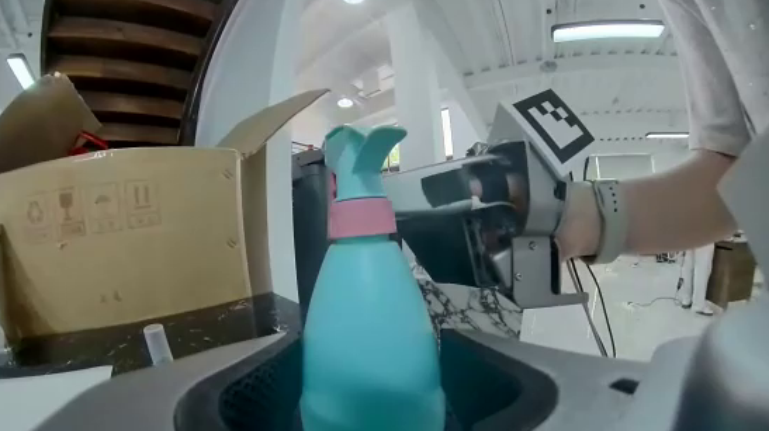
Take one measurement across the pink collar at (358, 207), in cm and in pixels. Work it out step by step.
Actual size ≈ 2.5 cm
Endpoints: (329, 207), (391, 207)
Size in pixels = 391 - 329 = 62 px
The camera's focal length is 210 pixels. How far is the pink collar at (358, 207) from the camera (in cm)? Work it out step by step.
Distance from the camera = focal length × actual size / size in pixels = 210 × 2.5 / 62 = 8.5 cm
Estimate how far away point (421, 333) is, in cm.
7.5
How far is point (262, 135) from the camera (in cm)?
39.2
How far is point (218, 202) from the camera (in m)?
0.32
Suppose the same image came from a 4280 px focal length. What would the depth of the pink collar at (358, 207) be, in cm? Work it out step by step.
Distance from the camera = focal length × actual size / size in pixels = 4280 × 2.5 / 62 = 172.6 cm
